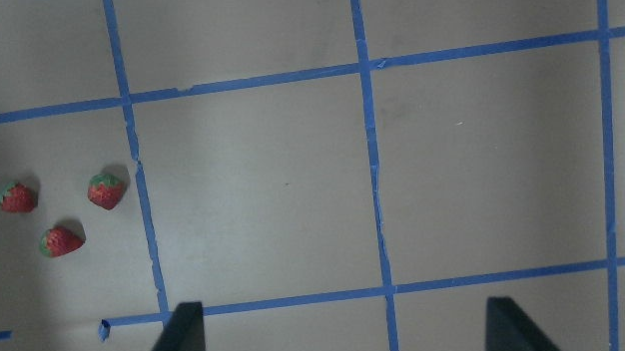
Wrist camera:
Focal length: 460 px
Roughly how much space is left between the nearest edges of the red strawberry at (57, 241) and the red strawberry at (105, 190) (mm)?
47 mm
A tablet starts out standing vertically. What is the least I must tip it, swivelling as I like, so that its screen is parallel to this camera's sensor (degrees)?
78°
